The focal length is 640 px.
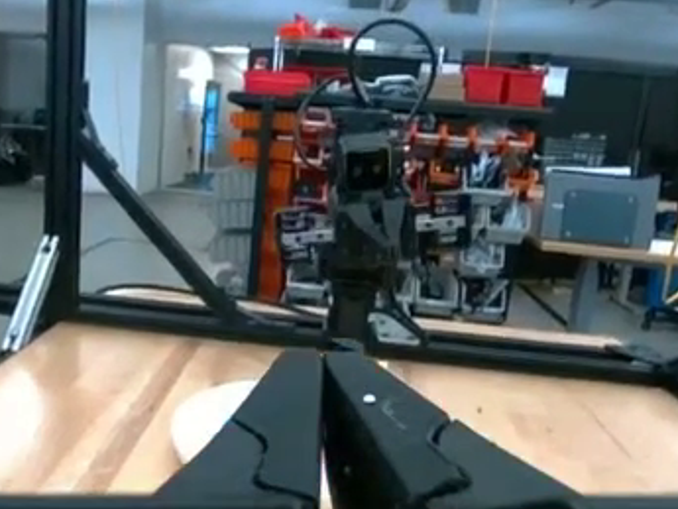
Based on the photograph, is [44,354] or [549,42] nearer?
[44,354]

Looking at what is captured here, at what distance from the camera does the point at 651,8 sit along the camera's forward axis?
14.464 ft

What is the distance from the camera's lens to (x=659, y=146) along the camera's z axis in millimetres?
3836

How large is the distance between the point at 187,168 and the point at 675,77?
3.349m

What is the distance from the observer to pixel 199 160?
5.049m

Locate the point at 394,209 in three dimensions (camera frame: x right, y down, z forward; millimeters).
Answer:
(47, -41, 582)

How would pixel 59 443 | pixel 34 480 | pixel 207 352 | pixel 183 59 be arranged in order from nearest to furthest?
pixel 34 480
pixel 59 443
pixel 207 352
pixel 183 59

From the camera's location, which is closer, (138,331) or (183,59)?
(138,331)

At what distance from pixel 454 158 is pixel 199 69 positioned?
3.288m

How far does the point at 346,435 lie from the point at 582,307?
264.5cm

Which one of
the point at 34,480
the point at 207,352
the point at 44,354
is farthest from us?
the point at 207,352

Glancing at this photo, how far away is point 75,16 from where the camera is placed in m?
0.679

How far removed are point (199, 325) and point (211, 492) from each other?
70.7 cm

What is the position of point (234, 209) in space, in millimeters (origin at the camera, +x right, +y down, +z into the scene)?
(-436, -186, 2587)

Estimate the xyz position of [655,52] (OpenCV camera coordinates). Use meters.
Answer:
(2.035, -1.321, 4.419)

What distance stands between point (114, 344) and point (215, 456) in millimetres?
670

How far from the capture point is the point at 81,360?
2.073 feet

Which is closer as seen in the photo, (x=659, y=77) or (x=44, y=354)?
(x=44, y=354)

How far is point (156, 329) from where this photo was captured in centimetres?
74.2

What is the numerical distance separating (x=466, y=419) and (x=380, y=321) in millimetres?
207

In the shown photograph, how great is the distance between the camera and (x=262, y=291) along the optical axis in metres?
2.558

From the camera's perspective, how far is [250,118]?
250.8 centimetres

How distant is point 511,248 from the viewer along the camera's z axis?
2249mm
